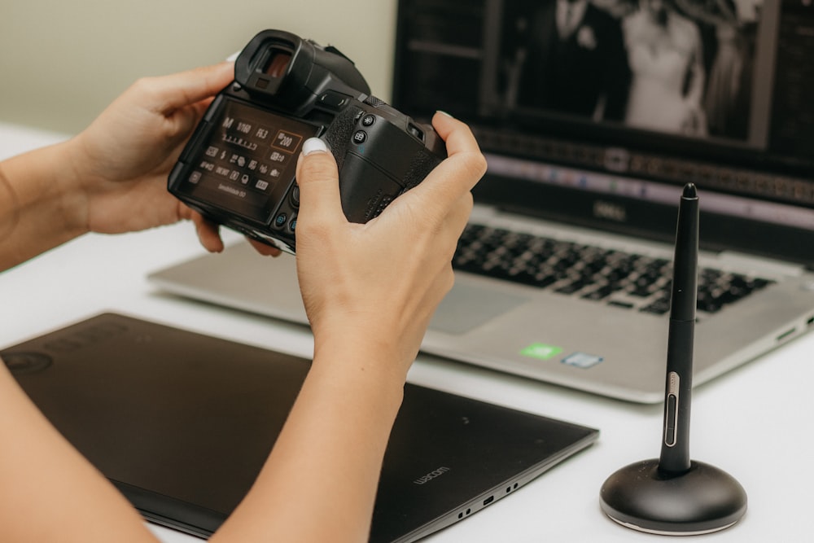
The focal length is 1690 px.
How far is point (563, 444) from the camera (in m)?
0.905
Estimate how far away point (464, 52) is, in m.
1.256
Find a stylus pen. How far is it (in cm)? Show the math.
Location: (680, 337)
Edge pixels: (673, 474), (690, 183)
Span in the image = sqrt((690 - 673)**2 + (474 - 183)**2) = 291 px
Physical span ~ 14.5 cm
Depth = focal length * physical span / span in the image = 1690 * 14.5 / 291 = 84.2 cm
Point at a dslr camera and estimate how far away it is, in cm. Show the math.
Location: (277, 133)
Edge pixels: (180, 157), (429, 125)
Span in the image = sqrt((429 - 180)**2 + (157 - 125)**2) = 251 px
Physical span ~ 14.0 cm
Depth = focal length * physical span / span in the image = 1690 * 14.0 / 251 = 94.3 cm
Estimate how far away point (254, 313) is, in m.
1.106
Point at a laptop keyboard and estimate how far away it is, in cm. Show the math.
Location: (592, 270)
Edge pixels: (457, 248), (765, 285)
Span in the image = sqrt((765 - 457)**2 + (285 - 248)**2) = 310 px
Physical span ~ 20.8 cm
Depth = focal length * physical span / span in the image = 1690 * 20.8 / 310 = 113.4 cm
